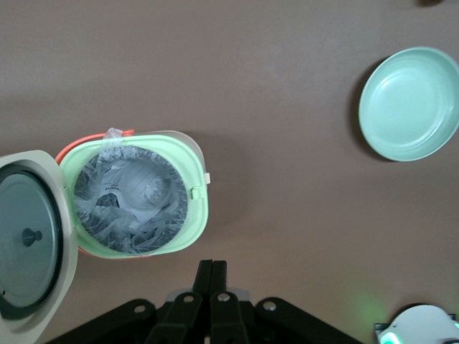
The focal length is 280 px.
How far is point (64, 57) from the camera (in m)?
0.467
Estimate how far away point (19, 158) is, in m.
0.283
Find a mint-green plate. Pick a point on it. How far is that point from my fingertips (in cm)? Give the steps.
Where the fingertips would meet: pixel (215, 267), depth: about 15.5 cm
Mint-green plate: pixel (409, 111), depth: about 50.9 cm
Ahead = object depth - fingertip depth = 50.9 - 15.5 = 35.4 cm
Right of the fingertips: about 33.8 cm
Down from the fingertips: about -16.7 cm
Distance = sqrt(ahead^2 + right^2 + down^2) = sqrt(35.4^2 + 33.8^2 + (-16.7)^2) = 51.7 cm
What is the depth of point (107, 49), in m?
0.468
